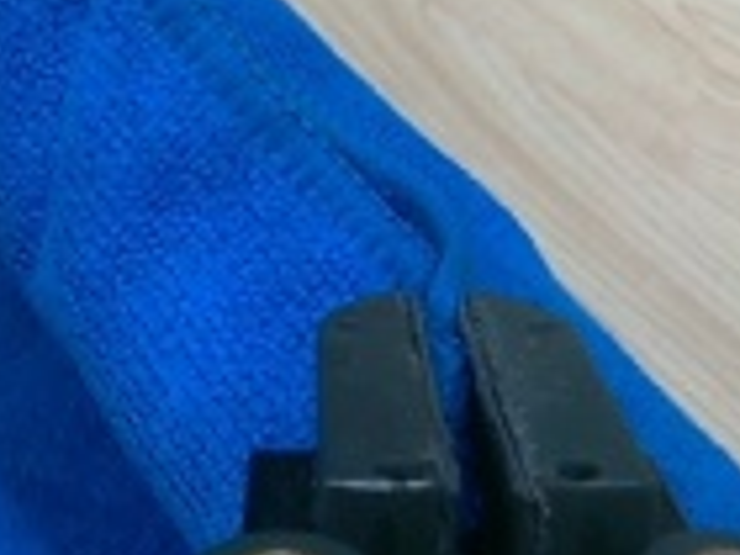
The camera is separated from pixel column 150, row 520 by 18.3 centimetres.
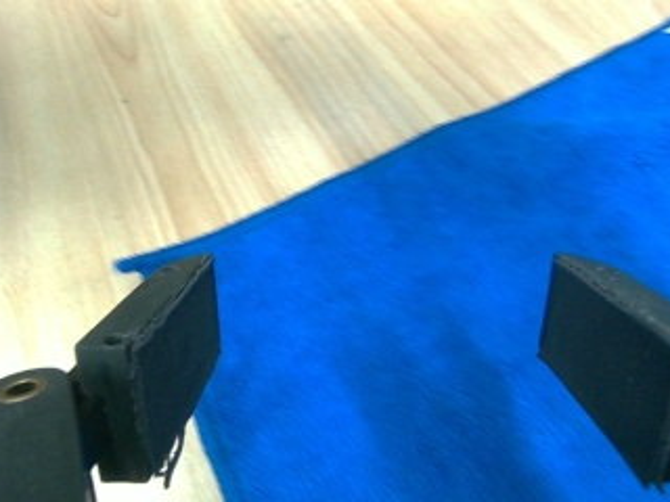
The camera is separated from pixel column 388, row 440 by 13.5 centimetres.
